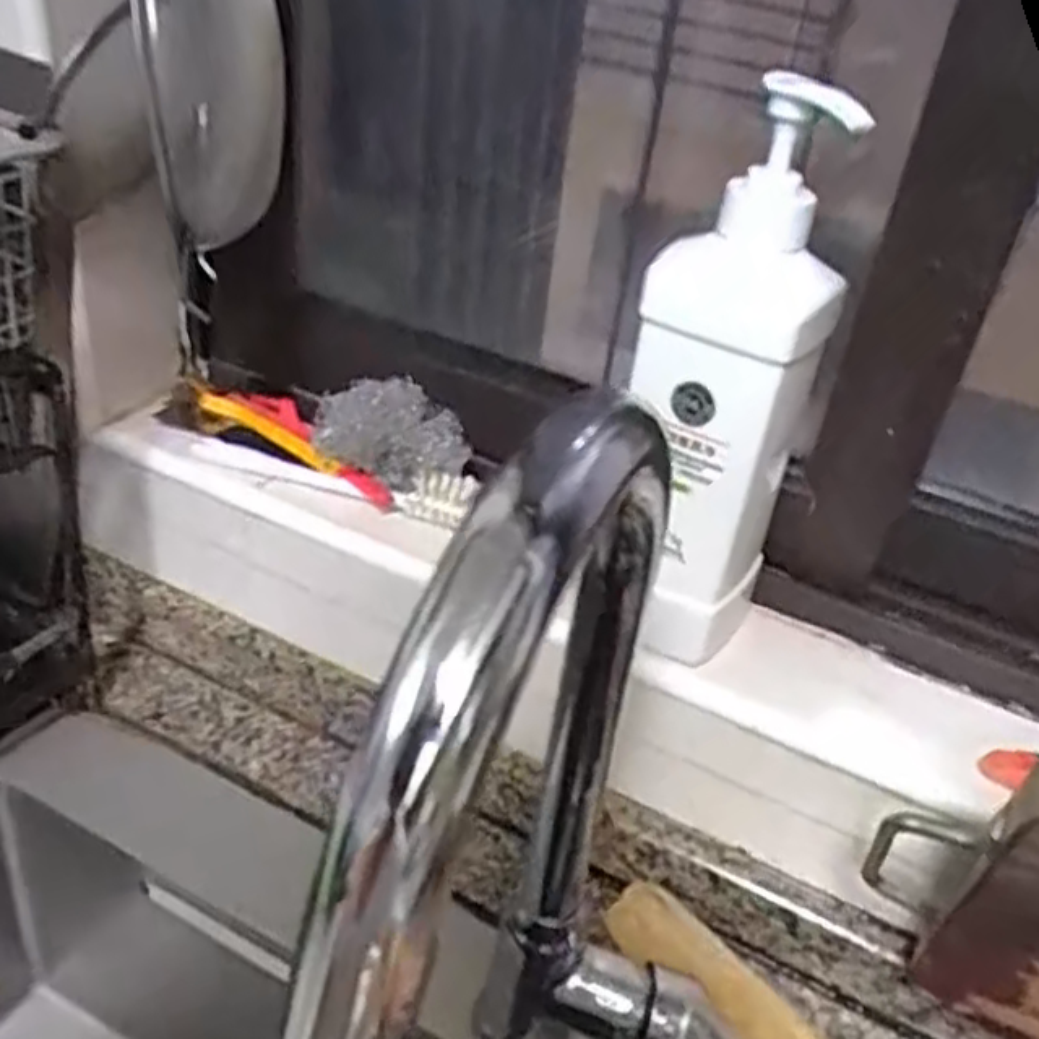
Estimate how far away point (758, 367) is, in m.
0.461
